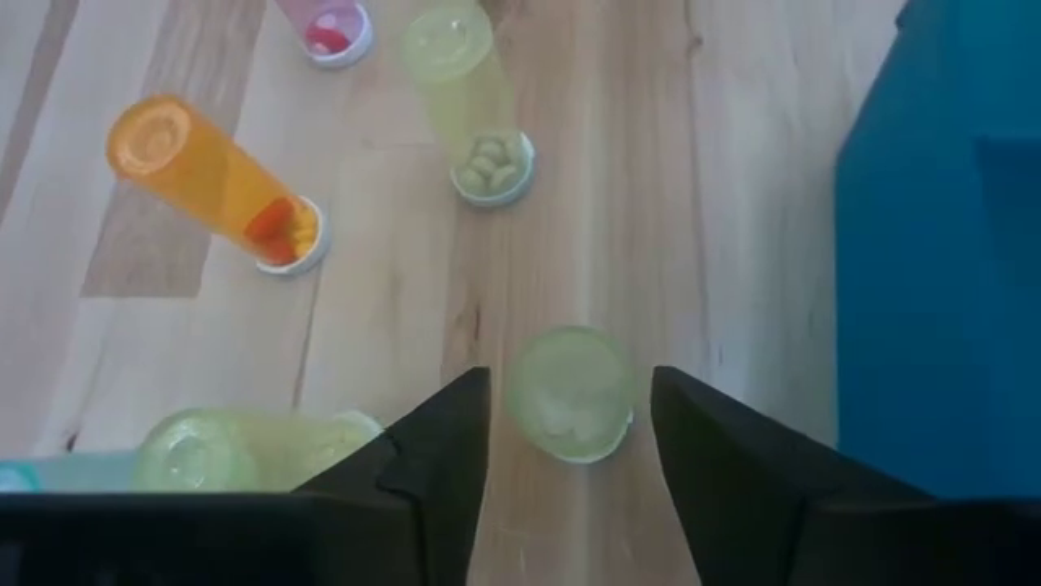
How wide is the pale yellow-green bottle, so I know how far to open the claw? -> 1.4 in.
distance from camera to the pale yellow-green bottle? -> 5.8 in.
